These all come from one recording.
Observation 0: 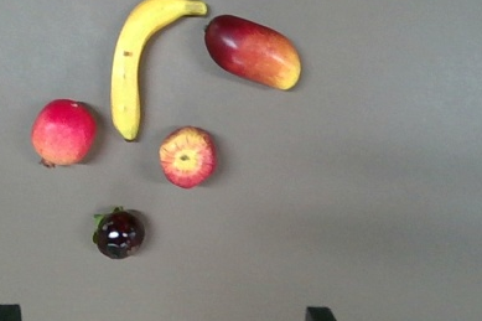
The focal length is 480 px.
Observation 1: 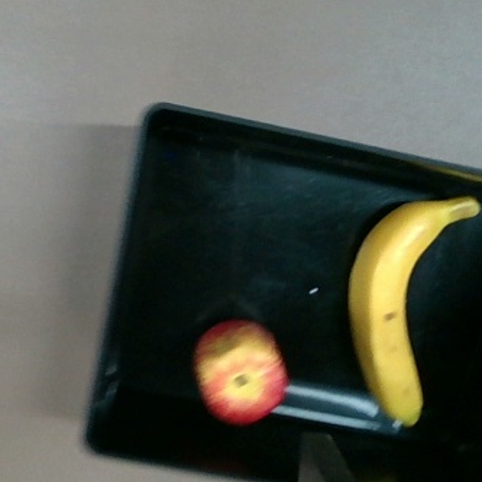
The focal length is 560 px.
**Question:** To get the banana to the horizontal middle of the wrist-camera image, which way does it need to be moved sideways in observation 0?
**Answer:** right

